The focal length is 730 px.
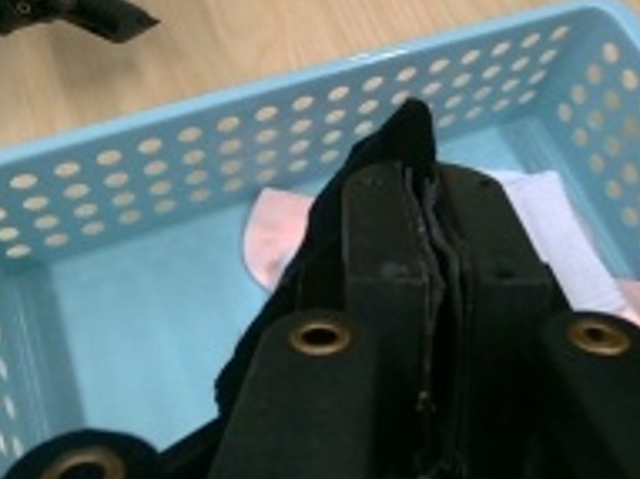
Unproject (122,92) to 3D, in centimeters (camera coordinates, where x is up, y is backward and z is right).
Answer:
(7.3, -35.7, -9.7)

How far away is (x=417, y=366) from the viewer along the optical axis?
83 millimetres

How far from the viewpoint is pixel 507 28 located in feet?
0.943

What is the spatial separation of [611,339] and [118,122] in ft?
0.701

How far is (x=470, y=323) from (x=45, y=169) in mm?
210

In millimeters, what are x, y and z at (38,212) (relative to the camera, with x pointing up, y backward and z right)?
(11, -279, -106)

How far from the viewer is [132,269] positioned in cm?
31.8

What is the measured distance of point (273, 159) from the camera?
31.0 centimetres

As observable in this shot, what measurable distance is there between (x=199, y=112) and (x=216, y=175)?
0.046 m

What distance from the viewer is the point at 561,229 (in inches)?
12.14

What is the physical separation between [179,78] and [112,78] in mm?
32

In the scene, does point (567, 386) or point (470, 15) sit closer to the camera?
point (567, 386)

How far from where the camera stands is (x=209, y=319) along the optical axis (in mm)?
313

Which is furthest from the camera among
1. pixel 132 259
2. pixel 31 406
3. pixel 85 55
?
pixel 85 55

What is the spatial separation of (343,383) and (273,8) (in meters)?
0.348

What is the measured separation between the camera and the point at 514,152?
14.14 inches

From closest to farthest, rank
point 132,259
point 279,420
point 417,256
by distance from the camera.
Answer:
point 279,420 → point 417,256 → point 132,259

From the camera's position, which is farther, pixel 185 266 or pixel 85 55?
pixel 85 55

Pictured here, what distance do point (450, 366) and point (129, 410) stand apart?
0.774 feet

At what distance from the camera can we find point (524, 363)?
0.080 metres

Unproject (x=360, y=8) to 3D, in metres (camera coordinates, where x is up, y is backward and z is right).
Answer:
(0.127, -0.390, 0.022)

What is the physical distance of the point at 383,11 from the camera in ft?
1.281

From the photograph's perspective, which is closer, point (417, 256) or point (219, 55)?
point (417, 256)
